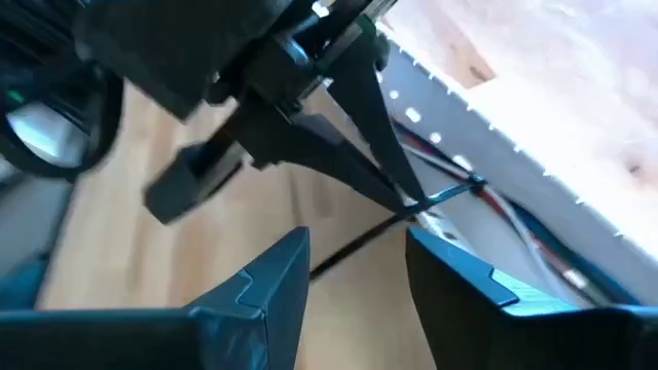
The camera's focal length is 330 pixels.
- Report the depth value at the spot at pixel x=236, y=127. Report lengths in cm. Format: JSON
- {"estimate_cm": 13.9}
- Where along the depth axis is the spot at pixel x=402, y=288, counting from the camera? Report lengths in cm. Format: JSON
- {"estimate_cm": 17.5}
- camera to the spot at pixel x=178, y=281 distance pls
Report lengths in cm. Format: JSON
- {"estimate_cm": 23.5}
- The spot at pixel x=428, y=90 — depth? Report lengths in cm. Format: JSON
- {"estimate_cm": 17.1}
- What's the range from the camera to the spot at pixel x=533, y=183? Report lengths in cm. Format: JSON
- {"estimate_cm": 15.4}
